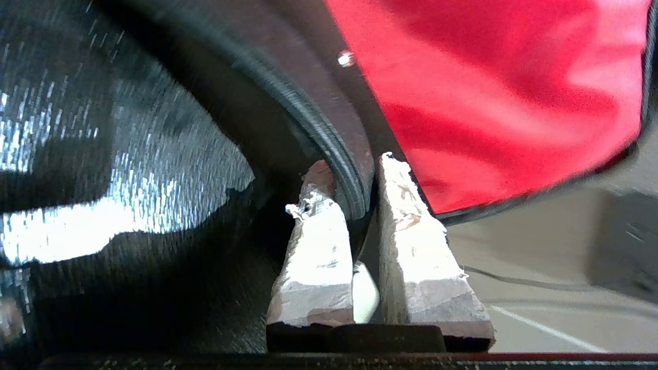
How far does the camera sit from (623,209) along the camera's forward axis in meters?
0.287
